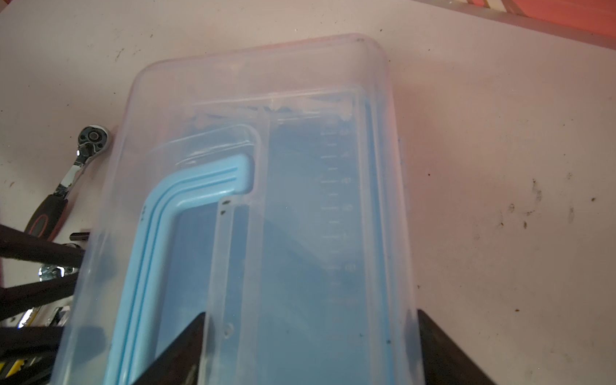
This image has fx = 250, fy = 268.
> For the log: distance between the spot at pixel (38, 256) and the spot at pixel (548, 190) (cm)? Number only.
35.6
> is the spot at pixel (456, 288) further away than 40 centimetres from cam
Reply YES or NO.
NO.
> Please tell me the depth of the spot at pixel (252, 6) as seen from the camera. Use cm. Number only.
31.9
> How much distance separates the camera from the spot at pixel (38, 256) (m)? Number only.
0.138
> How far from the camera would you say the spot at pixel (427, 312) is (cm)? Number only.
19.0
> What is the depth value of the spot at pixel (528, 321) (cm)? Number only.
17.8
